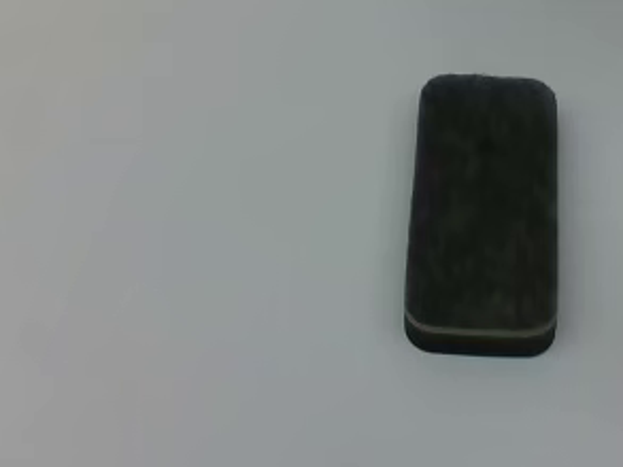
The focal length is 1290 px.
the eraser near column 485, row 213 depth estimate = 38 centimetres
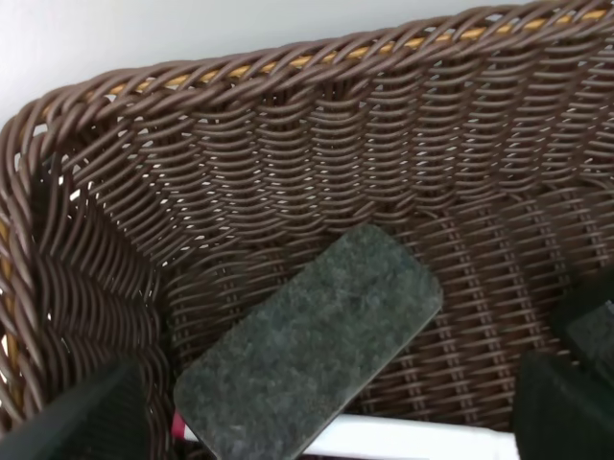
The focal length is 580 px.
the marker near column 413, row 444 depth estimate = 28 centimetres
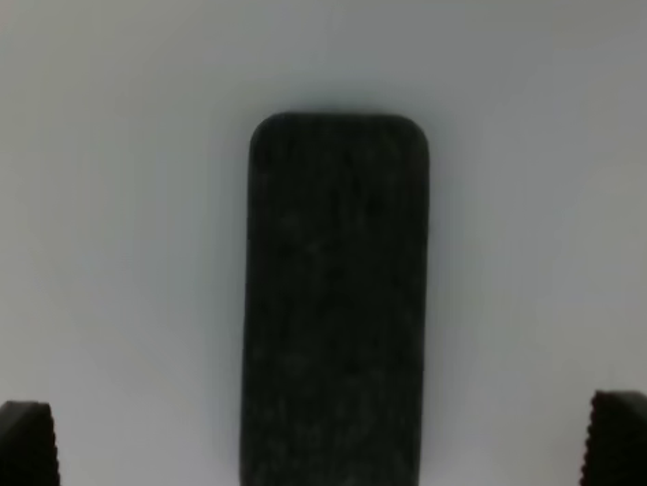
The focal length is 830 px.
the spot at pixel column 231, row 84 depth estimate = 26 centimetres
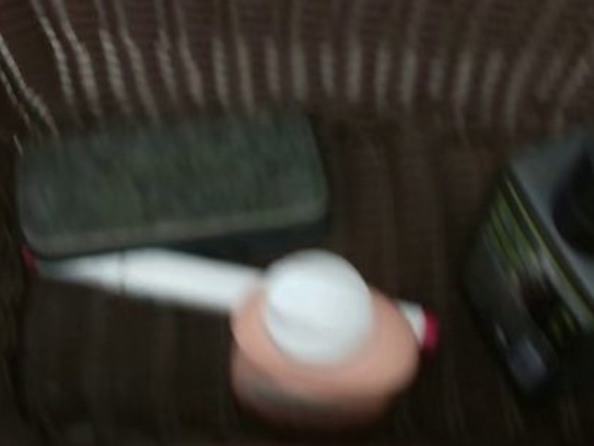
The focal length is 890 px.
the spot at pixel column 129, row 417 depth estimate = 35 centimetres
